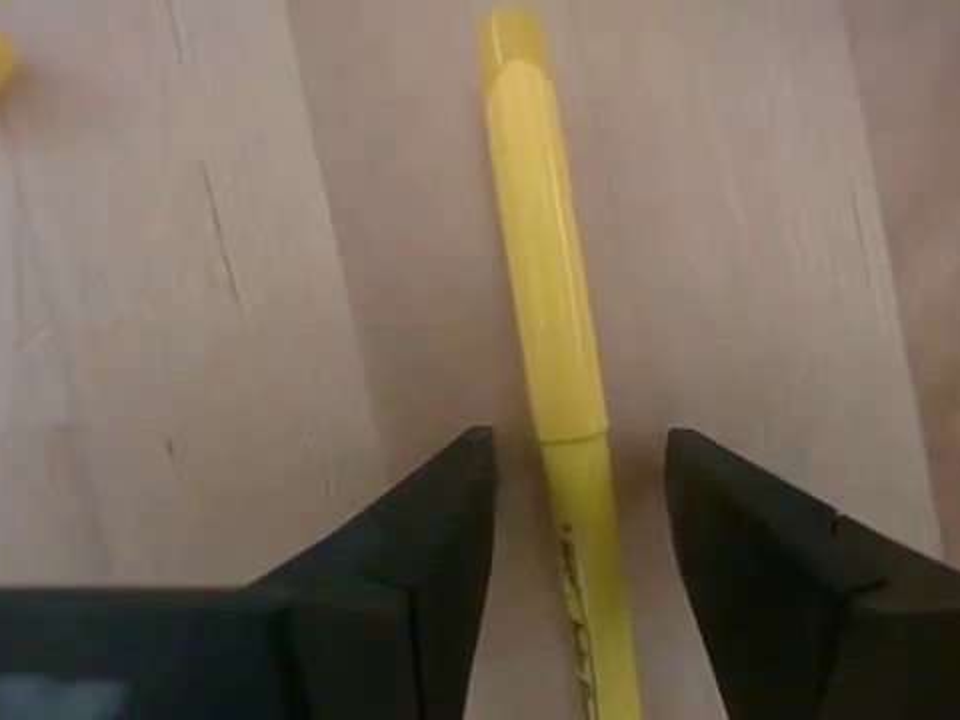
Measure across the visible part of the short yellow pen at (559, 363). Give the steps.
Physical size: about 1.1 cm
Endpoints: (524, 369), (599, 357)
Apparent size = sqrt((599 - 524)^2 + (369 - 357)^2) = 76 px
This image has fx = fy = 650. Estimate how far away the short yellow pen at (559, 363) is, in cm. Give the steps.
Distance from the camera = focal length * physical size / apparent size = 650 * 1.1 / 76 = 9.4 cm
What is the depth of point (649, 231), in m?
0.101
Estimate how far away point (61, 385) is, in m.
0.094
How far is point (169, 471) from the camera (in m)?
0.096
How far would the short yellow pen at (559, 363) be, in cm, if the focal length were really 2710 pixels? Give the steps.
Distance from the camera = focal length * physical size / apparent size = 2710 * 1.1 / 76 = 39.2 cm
